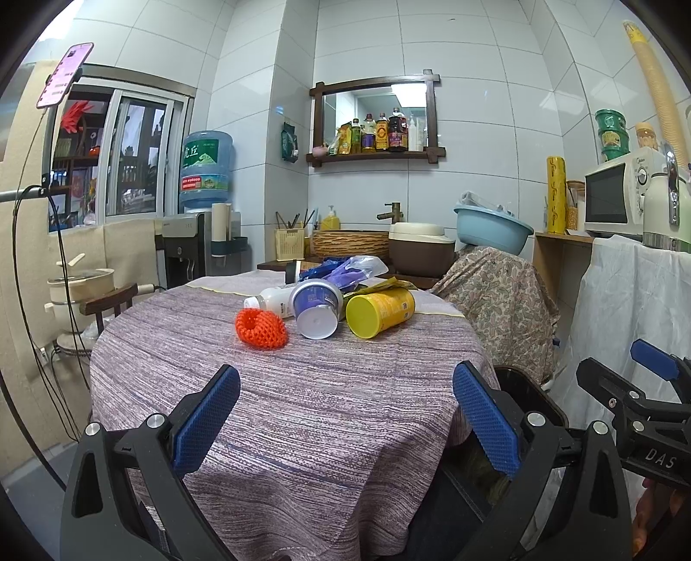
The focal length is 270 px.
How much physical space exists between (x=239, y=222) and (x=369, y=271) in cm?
99.2

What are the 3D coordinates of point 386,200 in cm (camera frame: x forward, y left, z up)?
(133.8, -21.2, 46.9)

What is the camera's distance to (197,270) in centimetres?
104.4

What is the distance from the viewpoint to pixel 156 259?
1.090 m

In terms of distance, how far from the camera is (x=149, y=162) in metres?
1.012

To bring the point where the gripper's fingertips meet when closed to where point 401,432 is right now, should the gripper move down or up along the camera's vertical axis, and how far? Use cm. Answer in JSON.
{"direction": "down", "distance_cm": 9.8}

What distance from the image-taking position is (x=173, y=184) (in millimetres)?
1124

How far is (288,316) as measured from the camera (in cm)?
47.8

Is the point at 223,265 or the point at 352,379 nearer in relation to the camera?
the point at 352,379

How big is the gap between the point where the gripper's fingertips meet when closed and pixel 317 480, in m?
0.135

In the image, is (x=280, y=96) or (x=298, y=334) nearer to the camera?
(x=298, y=334)

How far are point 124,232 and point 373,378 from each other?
4.198 ft

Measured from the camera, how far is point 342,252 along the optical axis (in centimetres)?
104.0

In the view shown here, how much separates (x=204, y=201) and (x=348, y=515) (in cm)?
127.0

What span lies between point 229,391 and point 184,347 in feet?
1.075

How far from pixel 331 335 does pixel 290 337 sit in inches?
2.56

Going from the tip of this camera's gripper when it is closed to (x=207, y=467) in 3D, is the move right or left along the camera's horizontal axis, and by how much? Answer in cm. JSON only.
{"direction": "left", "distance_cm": 11.5}

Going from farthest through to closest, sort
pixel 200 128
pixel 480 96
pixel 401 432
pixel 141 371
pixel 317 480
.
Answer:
1. pixel 200 128
2. pixel 480 96
3. pixel 141 371
4. pixel 401 432
5. pixel 317 480

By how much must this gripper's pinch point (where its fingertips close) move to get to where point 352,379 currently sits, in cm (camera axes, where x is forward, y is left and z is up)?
(17.7, -0.7, -7.4)

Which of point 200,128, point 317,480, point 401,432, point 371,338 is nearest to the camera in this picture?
point 317,480

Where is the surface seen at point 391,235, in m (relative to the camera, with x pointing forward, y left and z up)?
(0.932, -0.160, 0.193)

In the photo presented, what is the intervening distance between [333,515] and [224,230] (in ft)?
3.605

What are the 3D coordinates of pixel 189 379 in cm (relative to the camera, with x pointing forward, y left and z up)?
(27.5, 19.6, -11.2)

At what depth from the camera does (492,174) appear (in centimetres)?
110.1

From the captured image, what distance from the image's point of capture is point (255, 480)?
17.0 centimetres

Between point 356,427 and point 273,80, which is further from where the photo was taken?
point 273,80

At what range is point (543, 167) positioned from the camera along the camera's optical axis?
97.5cm
